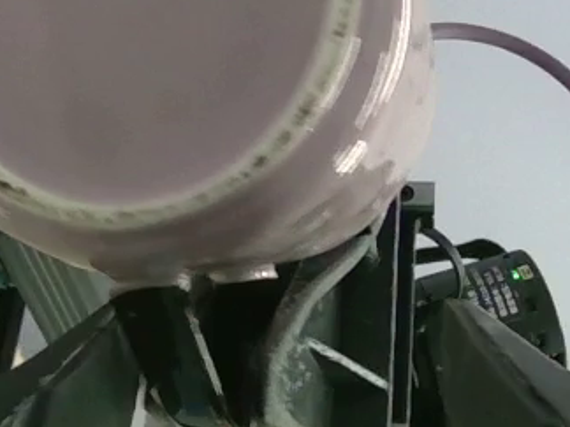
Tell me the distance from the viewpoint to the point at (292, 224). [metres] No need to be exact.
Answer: I'd say 0.12 metres.
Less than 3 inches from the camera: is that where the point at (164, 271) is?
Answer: no
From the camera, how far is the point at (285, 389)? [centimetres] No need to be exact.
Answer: Approximately 17 centimetres.
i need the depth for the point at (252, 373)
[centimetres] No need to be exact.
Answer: Looks like 15 centimetres.
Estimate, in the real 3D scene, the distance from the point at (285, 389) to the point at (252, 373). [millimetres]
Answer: That's roughly 17 millimetres.
